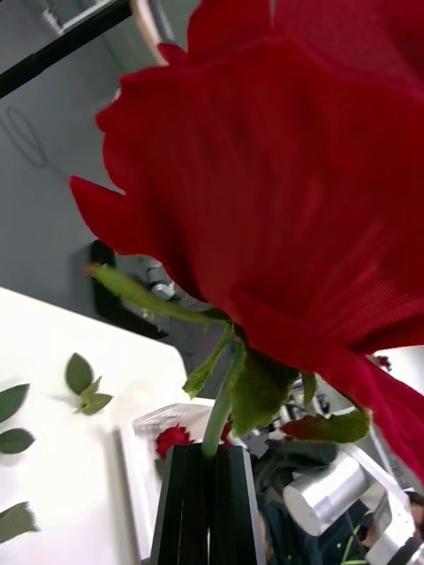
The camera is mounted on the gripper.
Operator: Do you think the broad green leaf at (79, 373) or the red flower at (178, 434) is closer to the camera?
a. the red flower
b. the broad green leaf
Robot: b. the broad green leaf
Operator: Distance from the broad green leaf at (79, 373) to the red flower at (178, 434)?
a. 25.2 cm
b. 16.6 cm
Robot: a. 25.2 cm
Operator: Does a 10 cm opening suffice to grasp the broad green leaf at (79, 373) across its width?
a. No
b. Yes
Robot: b. Yes
